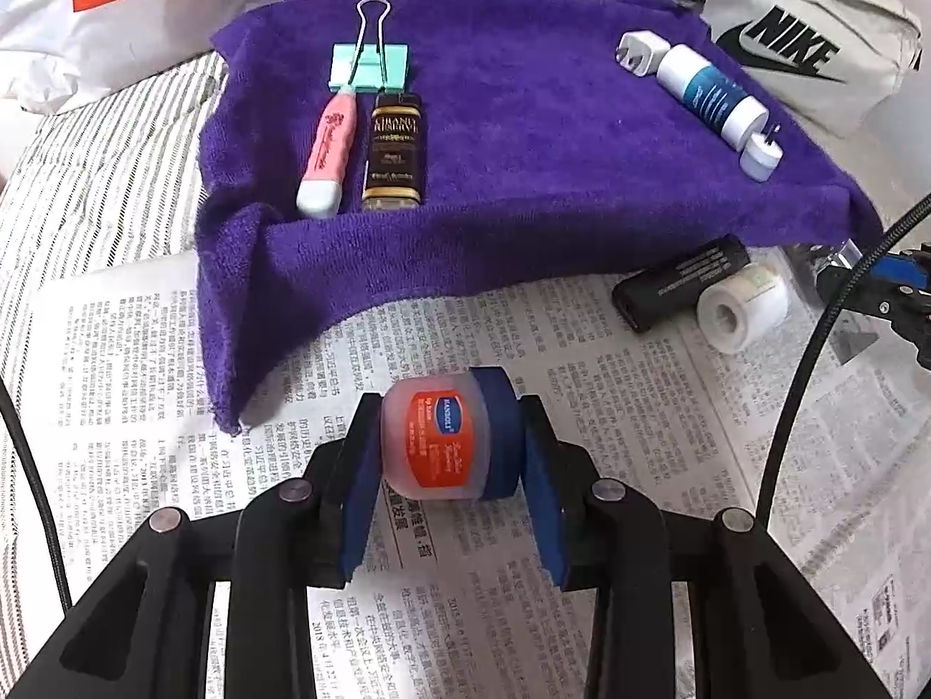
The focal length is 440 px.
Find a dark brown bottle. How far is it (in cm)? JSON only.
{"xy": [394, 154], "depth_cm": 17.7}
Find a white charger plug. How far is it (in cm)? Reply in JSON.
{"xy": [638, 54], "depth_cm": 25.4}
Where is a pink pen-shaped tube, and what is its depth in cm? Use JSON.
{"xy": [327, 155], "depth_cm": 17.2}
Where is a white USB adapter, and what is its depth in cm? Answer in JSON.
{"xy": [762, 155], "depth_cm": 20.0}
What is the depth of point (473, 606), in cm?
10.4
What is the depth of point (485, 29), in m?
0.259
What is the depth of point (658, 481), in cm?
12.8
